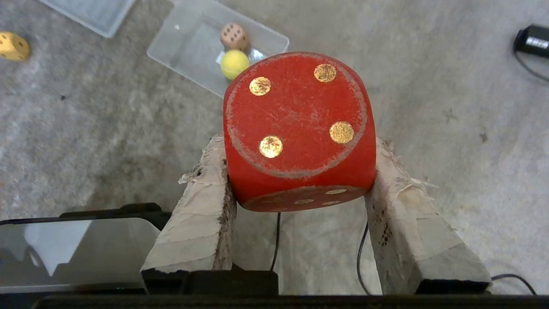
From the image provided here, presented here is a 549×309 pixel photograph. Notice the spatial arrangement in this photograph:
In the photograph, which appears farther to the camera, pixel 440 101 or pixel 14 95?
pixel 14 95

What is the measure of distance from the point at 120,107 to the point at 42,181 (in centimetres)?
26.2

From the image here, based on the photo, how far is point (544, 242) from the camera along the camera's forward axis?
0.578m

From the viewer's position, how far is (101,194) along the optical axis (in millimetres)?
649

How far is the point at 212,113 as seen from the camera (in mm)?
643

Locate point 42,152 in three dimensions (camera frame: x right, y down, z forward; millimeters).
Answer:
(-568, -9, 670)

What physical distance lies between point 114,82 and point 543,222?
1024 mm

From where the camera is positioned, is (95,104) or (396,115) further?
(95,104)

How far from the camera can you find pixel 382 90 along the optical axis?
61.5 centimetres

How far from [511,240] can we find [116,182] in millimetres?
891

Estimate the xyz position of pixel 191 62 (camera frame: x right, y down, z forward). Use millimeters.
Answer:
(-198, -225, 656)

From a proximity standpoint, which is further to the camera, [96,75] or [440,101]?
[96,75]

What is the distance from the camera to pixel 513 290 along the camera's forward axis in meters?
0.570

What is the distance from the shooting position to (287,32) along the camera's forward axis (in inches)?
25.34

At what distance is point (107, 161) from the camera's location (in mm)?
655

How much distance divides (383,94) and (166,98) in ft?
1.652

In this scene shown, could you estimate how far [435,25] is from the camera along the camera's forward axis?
0.618 m
